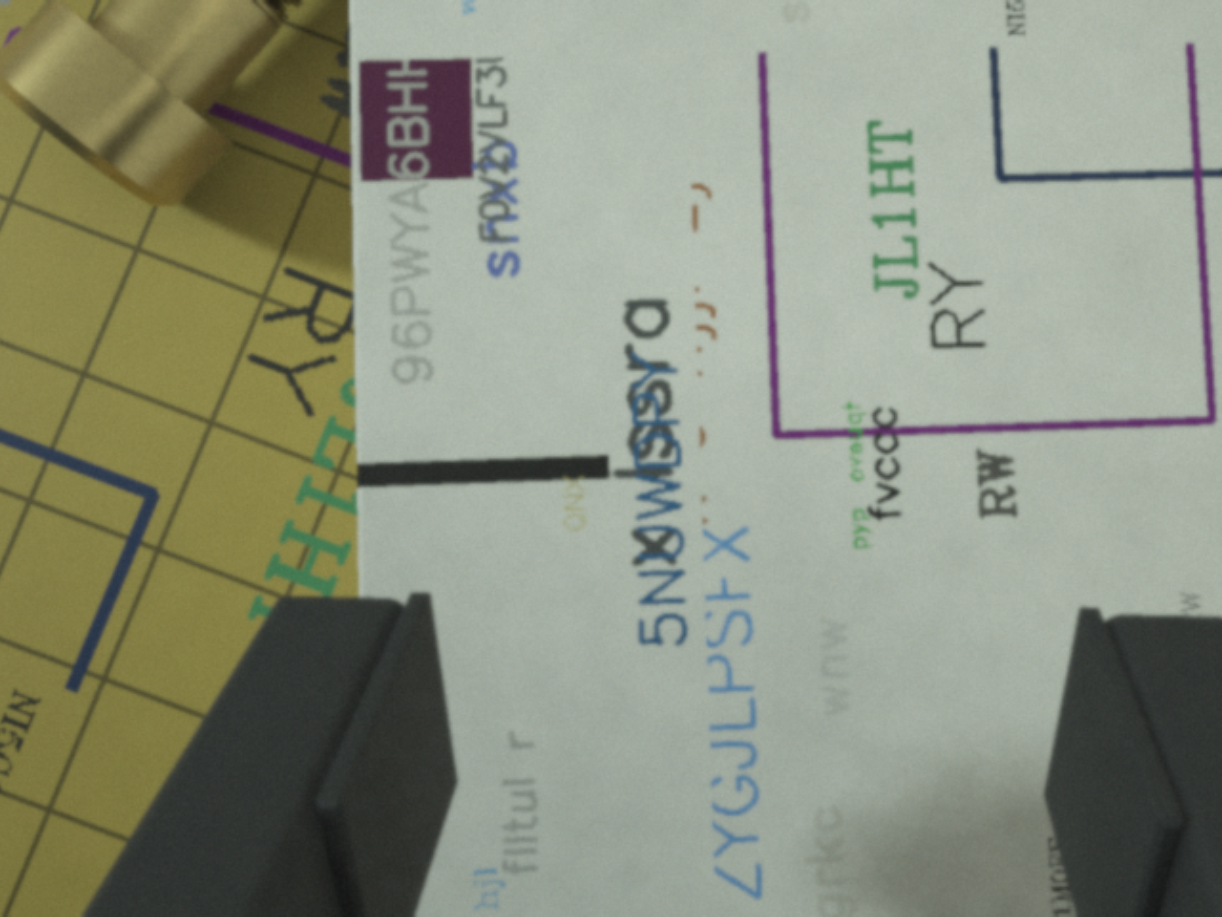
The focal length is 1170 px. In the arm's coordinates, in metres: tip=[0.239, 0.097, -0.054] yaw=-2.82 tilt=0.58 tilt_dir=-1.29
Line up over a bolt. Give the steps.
Bolt: pixel (136, 83)
Spot straight below the gripper: (745, 653)
Offset right in the image ≈ -0.090 m
Offset up in the image ≈ 0.077 m
Image right, in the arm's axes = (cos(yaw), sin(yaw)) = (cos(-2.82), sin(-2.82)) = (-0.949, -0.316)
Image up, in the arm's axes = (-sin(yaw), cos(yaw)) = (0.316, -0.949)
Move = offset right × image right + offset up × image up = -0.090 × (-0.949, -0.316) + 0.077 × (0.316, -0.949) = (0.110, -0.045) m
Target = tip + move = (0.239, 0.097) + (0.110, -0.045) = (0.349, 0.052) m
Distance to move = √(0.110² + (-0.045)²) = 0.119 m
Lined up before the move (within 0.02 m)? 0.119 ≥ 0.02, so no
